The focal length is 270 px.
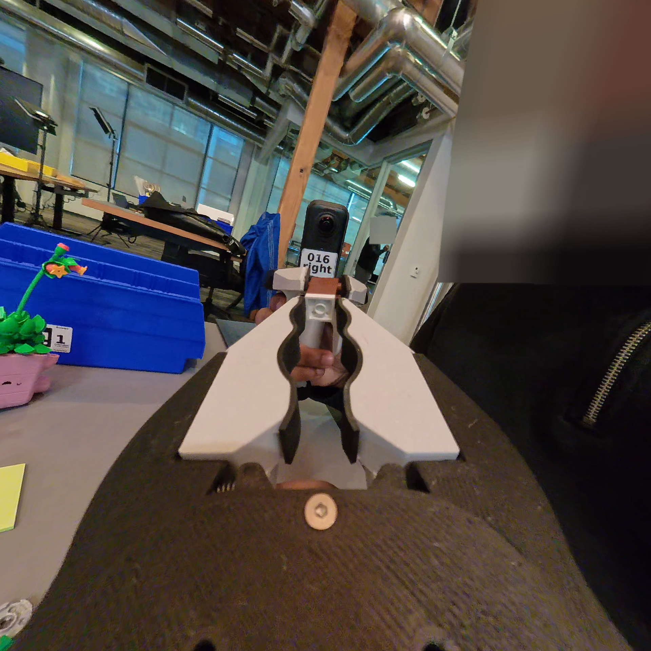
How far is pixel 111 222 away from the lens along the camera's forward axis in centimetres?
146.2

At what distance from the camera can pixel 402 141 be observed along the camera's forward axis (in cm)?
342.9

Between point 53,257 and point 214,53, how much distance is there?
16.254 feet

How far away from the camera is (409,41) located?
1.93 metres

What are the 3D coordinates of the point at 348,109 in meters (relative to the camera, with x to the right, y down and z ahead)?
(0.287, -2.706, 3.419)

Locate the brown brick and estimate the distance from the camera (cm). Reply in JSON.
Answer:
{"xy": [322, 284], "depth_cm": 15.3}

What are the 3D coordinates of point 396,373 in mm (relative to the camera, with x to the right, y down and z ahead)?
(23, 15, 87)

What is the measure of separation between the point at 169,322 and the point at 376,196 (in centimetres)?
411.6

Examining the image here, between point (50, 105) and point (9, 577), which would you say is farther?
point (50, 105)

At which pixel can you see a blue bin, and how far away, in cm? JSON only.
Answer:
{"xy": [123, 310], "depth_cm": 29.1}

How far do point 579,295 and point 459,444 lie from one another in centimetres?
22.8

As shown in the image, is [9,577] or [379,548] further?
[9,577]

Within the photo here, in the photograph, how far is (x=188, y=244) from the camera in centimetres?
147.5

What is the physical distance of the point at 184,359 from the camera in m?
0.34

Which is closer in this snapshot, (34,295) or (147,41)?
(34,295)

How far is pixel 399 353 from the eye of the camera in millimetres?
94

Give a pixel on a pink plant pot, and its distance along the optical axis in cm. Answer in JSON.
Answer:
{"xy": [21, 373], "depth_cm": 21.8}

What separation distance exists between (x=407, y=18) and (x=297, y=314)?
2.76 meters

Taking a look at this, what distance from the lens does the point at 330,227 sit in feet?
0.94

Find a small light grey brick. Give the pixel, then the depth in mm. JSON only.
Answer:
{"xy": [319, 311], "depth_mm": 146}

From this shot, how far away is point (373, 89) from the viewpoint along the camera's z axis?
2.54 meters
